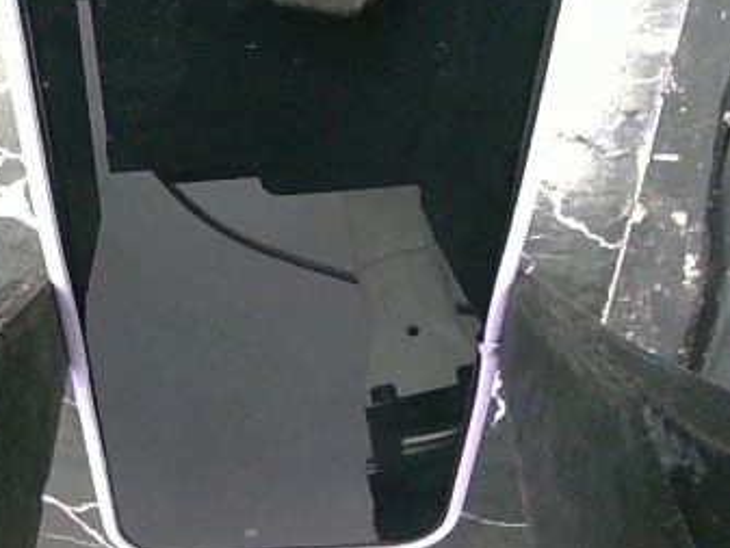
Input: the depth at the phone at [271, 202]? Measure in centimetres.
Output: Close to 13.7 cm.
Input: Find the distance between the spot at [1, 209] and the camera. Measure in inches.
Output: Roughly 10.4 in from the viewpoint.
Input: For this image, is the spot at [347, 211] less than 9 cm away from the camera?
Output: No
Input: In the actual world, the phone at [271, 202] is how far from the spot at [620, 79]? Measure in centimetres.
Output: Straight line: 15.3 cm.
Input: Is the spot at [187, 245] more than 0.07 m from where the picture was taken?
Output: Yes
